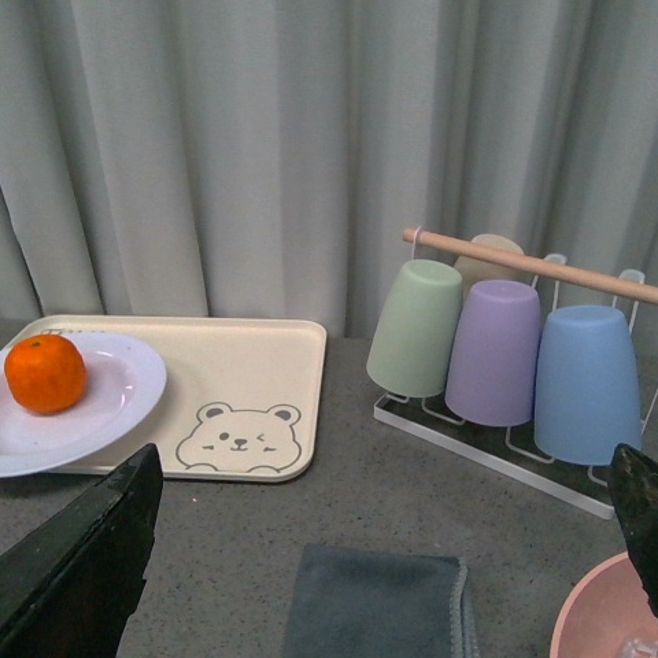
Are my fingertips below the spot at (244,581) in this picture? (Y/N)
N.
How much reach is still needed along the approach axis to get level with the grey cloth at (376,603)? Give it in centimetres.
That'd be 14.9 centimetres.
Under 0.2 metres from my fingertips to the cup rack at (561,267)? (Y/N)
N
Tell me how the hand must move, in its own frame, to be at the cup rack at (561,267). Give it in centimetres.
You'd move 18.1 centimetres right, 10.6 centimetres down and 33.9 centimetres forward.
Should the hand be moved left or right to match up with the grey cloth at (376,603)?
From what I can see, right.
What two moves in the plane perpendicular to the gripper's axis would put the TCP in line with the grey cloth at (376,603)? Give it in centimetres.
You'd move 2.3 centimetres right and 26.7 centimetres down.
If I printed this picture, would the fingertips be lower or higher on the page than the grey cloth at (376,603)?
The fingertips are higher in the picture.
